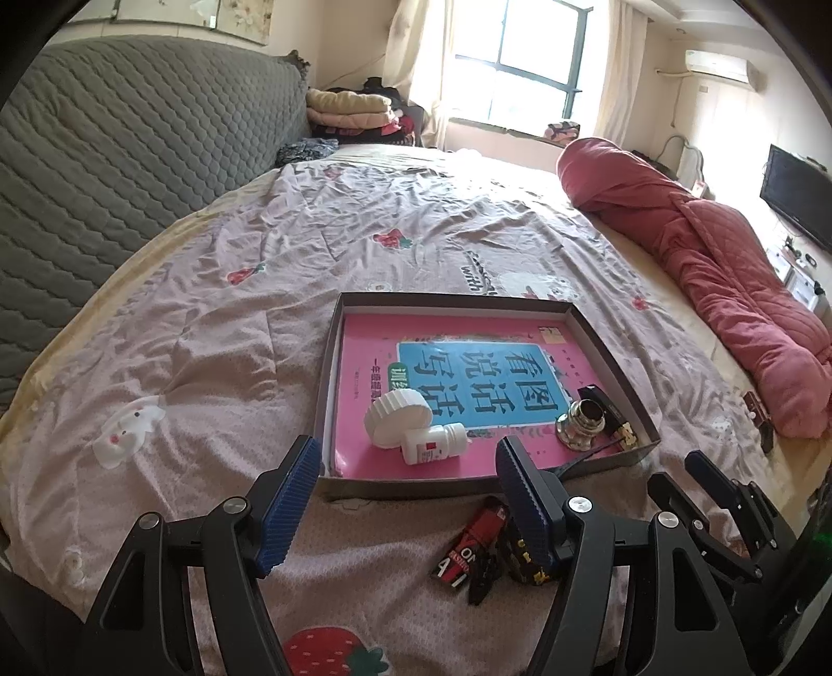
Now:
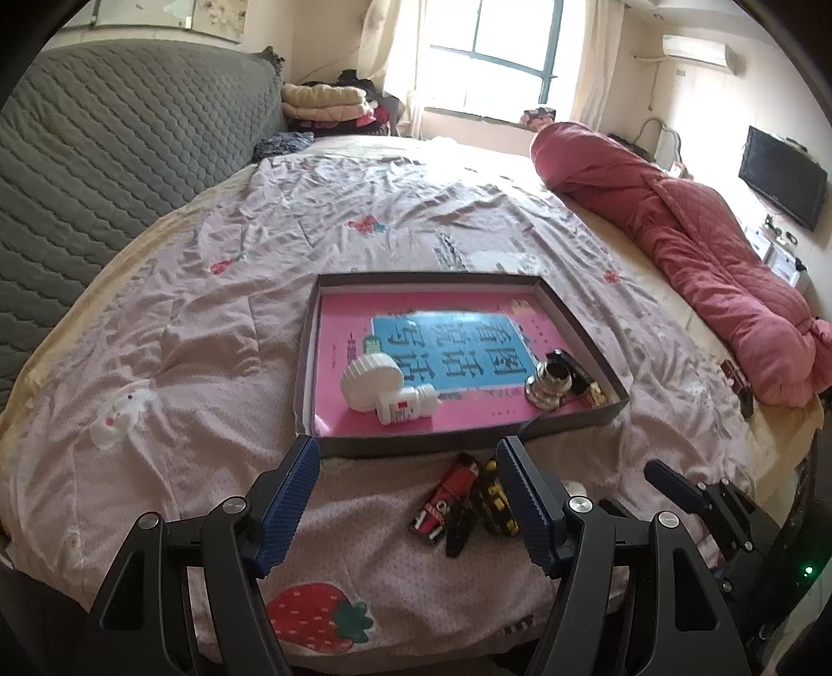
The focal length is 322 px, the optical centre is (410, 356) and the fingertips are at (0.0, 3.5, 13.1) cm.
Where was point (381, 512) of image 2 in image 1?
[404, 560]
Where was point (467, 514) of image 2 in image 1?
[493, 564]
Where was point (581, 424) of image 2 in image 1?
[611, 465]
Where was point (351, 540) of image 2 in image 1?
[370, 586]
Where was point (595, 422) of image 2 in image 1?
[624, 463]
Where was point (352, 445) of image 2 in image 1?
[375, 487]
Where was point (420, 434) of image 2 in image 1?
[448, 478]
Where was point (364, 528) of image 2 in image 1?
[385, 575]
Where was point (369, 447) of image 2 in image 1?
[394, 489]
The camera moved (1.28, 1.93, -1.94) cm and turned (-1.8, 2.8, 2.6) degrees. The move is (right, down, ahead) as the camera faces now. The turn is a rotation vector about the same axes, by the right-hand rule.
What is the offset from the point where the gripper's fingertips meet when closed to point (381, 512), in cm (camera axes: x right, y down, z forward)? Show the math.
In image 1: (404, 560)
Lens distortion: too large to triangulate
Depth by eye: about 19.8 cm
Right of the camera: about -2.0 cm
Down from the camera: about 10.5 cm
From the fingertips = (right, down, depth) - fingertips = (-2.0, 10.5, 19.8) - (0.0, 3.5, 13.1) = (-2.0, 7.0, 6.7) cm
Between the fingers? no
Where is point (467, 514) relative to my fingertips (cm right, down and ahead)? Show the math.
In image 1: (493, 564)
Lens distortion: too large to triangulate
Depth by eye: about 20.1 cm
Right of the camera: about 3.9 cm
Down from the camera: about 10.9 cm
From the fingertips = (right, down, depth) - fingertips = (3.9, 10.9, 20.1) - (0.0, 3.5, 13.1) = (3.9, 7.4, 7.0) cm
Between the fingers? no
